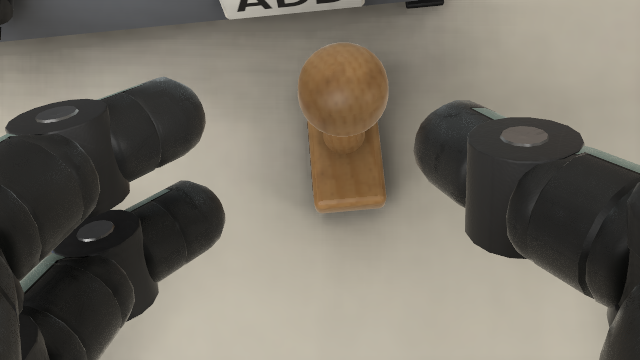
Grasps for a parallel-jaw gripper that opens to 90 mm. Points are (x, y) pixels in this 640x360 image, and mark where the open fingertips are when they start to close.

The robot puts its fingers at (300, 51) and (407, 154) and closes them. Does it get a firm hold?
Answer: Yes

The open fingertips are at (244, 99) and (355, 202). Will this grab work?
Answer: No

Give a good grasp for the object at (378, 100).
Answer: [[272, 112], [413, 107]]

